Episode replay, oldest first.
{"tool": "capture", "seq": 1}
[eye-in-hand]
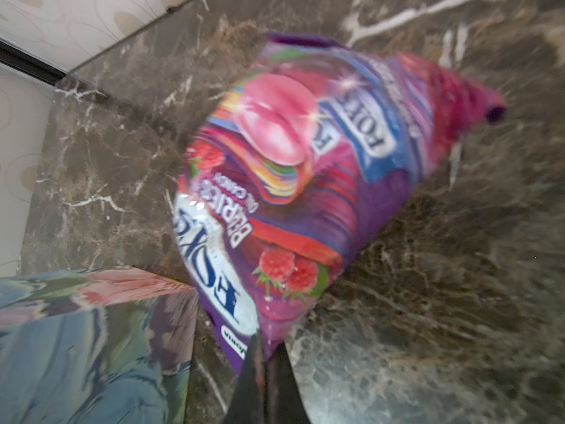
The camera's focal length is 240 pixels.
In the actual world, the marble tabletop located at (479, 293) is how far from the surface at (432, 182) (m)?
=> Approx. 0.046 metres.
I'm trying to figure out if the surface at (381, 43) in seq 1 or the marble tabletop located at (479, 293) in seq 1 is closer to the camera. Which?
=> The marble tabletop located at (479, 293) in seq 1.
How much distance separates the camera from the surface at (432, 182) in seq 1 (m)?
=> Approx. 0.114 metres.
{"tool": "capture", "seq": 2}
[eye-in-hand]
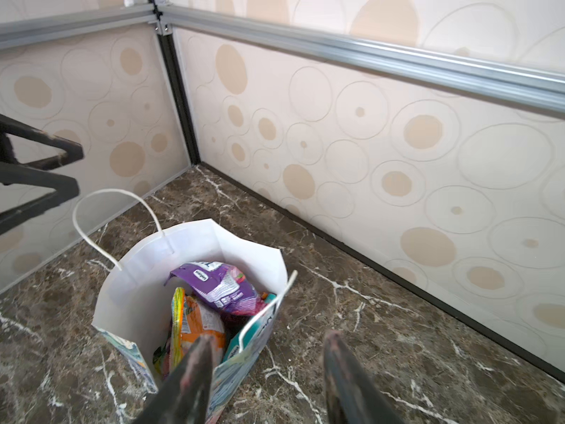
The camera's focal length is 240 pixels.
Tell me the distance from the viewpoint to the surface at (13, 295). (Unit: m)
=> Approx. 0.500 metres.
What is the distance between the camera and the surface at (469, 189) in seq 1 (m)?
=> Approx. 0.107 metres.
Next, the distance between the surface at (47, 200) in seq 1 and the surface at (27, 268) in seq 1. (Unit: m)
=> Approx. 0.125 metres.
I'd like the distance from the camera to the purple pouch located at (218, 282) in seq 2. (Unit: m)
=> Approx. 0.313 metres.
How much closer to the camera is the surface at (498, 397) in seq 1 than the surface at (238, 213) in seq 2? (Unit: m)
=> 0.613 metres.
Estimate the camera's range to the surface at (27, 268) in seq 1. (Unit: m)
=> Approx. 0.402 metres.
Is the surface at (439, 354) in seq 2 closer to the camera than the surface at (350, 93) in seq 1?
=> No.
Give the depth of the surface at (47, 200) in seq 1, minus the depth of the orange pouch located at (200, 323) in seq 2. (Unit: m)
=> 0.069 metres.
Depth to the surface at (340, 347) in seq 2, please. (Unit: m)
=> Approx. 0.086 metres.
